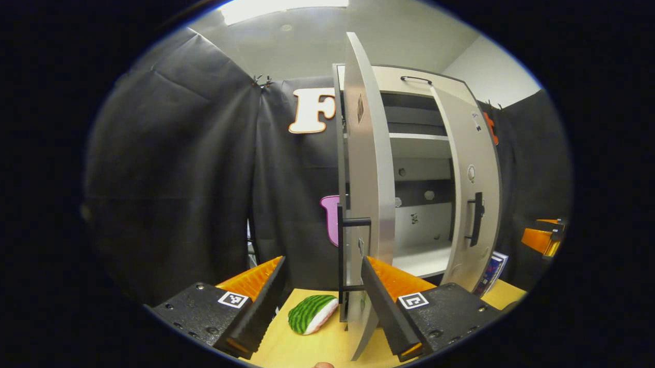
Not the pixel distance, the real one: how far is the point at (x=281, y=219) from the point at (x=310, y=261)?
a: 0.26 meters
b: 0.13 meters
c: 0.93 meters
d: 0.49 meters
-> a
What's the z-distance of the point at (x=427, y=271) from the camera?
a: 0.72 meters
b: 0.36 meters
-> b
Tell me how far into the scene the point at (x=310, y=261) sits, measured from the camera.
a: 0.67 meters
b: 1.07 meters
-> a
